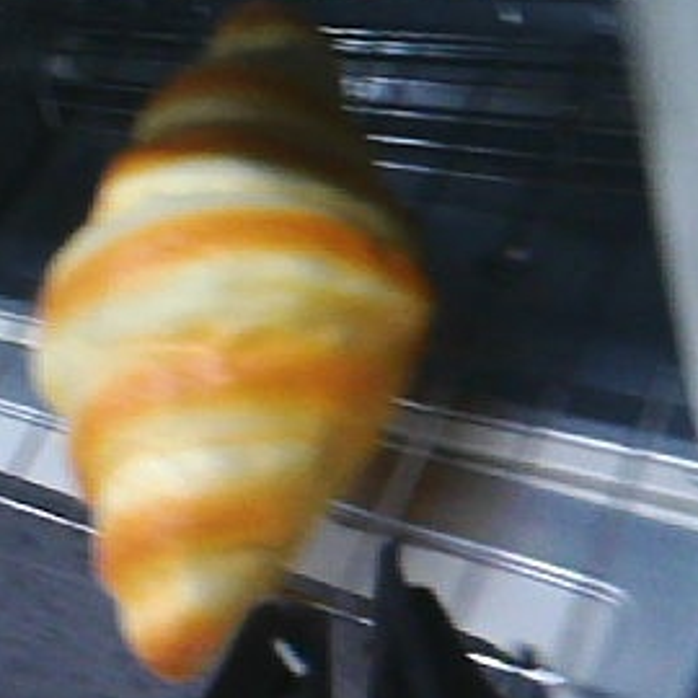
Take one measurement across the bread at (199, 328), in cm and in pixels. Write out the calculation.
Real size ~ 7.5 cm
Opposite edges: (66, 246), (379, 438)
Apparent size = sqrt((379 - 66)**2 + (438 - 246)**2) = 367 px
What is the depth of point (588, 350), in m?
0.31
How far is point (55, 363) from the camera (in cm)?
25.3
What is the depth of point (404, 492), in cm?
29.3
